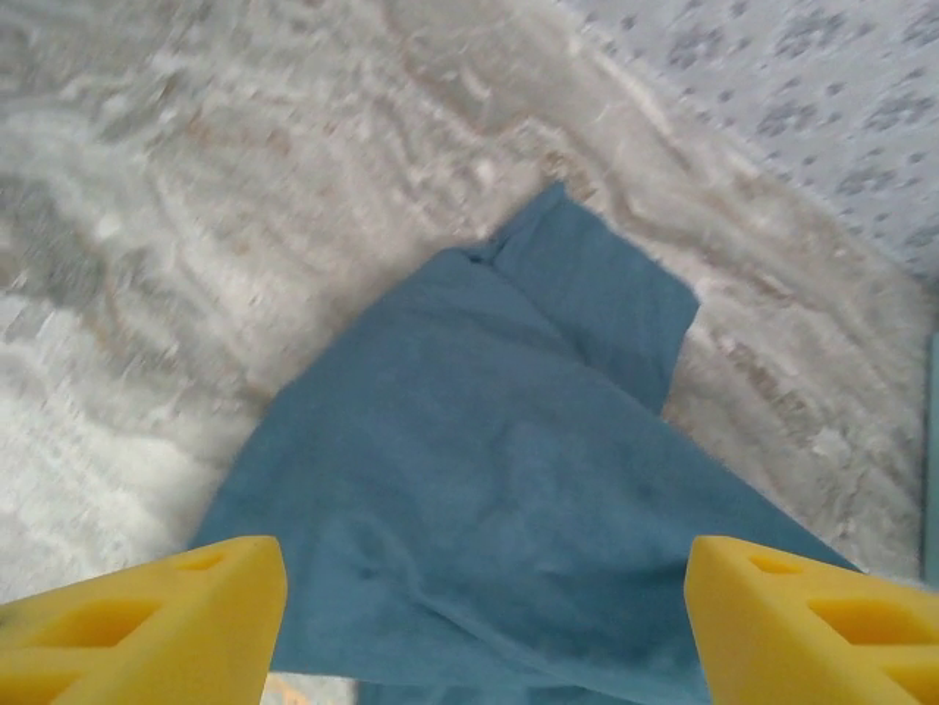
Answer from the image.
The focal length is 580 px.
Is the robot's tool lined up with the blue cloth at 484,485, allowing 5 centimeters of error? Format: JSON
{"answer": false}
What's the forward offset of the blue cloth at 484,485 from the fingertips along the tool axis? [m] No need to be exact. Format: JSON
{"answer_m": 0.15}
